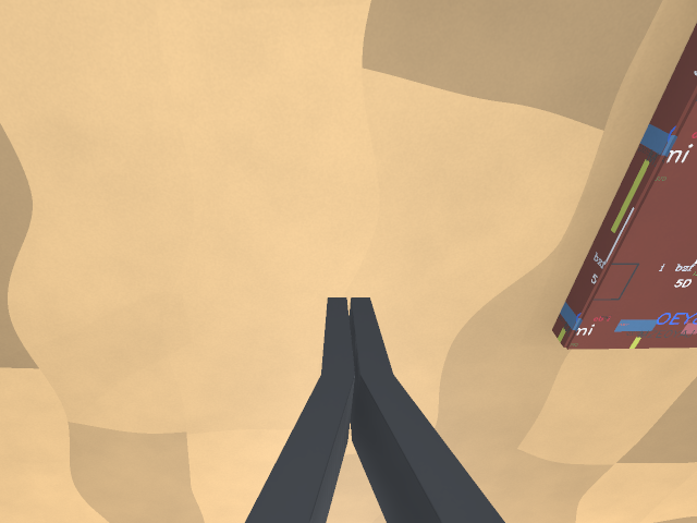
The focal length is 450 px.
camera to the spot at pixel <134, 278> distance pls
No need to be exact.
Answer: 0.15 m
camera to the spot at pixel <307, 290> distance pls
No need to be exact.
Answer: 0.16 m
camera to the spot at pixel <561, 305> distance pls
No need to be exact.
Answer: 0.17 m
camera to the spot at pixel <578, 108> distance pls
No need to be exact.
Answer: 0.13 m
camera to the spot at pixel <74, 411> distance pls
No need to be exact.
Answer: 0.18 m
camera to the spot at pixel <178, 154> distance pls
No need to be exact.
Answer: 0.12 m
